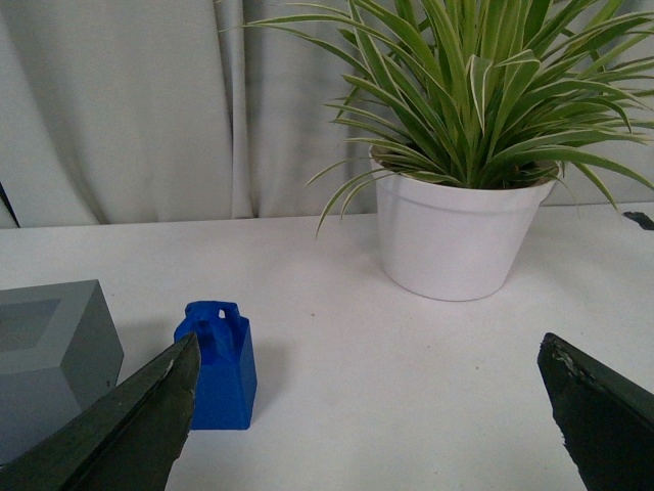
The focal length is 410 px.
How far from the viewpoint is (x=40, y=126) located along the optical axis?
48.2cm

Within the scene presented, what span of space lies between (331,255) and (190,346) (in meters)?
0.431

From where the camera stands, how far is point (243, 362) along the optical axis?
0.282m

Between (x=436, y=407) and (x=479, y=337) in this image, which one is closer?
(x=436, y=407)

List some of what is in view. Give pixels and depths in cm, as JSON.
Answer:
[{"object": "striped plant", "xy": [460, 123], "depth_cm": 36.7}]

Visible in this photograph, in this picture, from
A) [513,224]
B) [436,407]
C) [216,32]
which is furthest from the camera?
[216,32]

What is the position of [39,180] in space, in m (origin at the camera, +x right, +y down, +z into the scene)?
(-0.379, -0.092, 0.531)

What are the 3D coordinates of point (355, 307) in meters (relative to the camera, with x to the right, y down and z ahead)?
(0.029, 0.060, 0.428)

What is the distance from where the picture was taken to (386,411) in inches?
12.36

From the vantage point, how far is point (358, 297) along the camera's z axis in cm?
44.4

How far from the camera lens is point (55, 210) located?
56.6 centimetres

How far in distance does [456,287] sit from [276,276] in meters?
0.201

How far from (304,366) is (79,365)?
17.1 cm

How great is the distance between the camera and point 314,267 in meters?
0.494

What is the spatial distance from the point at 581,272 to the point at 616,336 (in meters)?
0.117

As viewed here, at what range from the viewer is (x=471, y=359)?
36.3 centimetres

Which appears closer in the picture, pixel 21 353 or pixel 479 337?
pixel 21 353

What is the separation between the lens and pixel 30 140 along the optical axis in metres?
0.492
